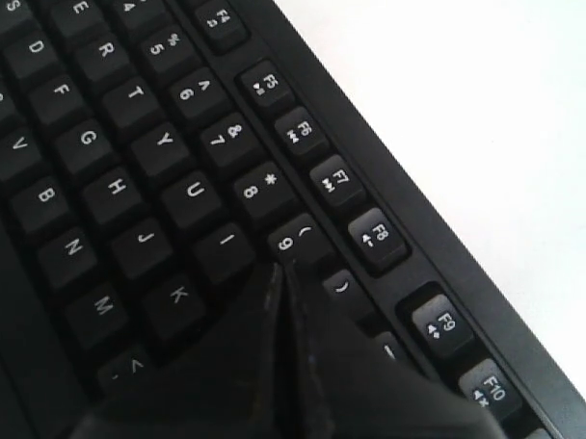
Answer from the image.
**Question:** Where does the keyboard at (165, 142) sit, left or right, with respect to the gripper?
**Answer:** left

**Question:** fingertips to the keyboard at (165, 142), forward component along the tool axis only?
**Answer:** around 4.0 cm

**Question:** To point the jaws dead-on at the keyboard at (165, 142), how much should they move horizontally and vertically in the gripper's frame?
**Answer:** 3.5 cm left, 3.6 cm up

